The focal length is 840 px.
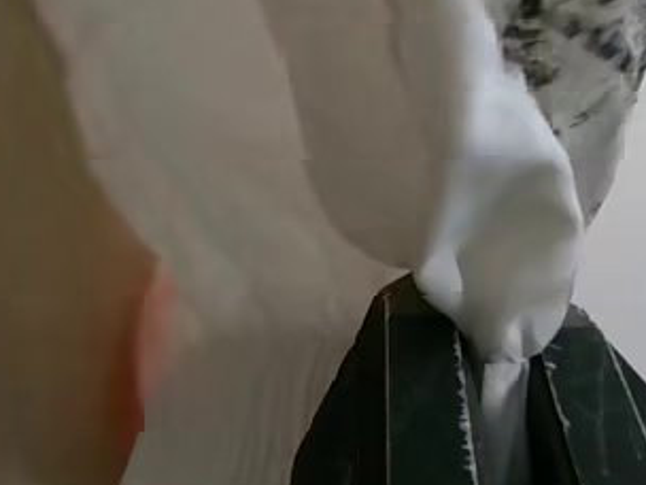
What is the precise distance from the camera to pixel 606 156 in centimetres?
7.3

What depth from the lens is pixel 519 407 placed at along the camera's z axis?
0.070 metres

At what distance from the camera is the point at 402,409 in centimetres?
6.6

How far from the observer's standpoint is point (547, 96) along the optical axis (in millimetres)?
69

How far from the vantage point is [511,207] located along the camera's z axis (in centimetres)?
6.8

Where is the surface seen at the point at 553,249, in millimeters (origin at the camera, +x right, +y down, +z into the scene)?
(19, 1, 69)

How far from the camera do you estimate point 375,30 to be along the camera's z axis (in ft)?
0.224

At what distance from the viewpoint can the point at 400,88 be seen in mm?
69

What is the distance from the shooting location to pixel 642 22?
6.9cm

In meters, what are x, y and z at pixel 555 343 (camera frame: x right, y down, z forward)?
(0.020, 0.009, 0.071)

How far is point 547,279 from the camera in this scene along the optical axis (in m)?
0.069

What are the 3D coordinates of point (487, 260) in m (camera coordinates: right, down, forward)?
(0.014, 0.001, 0.070)
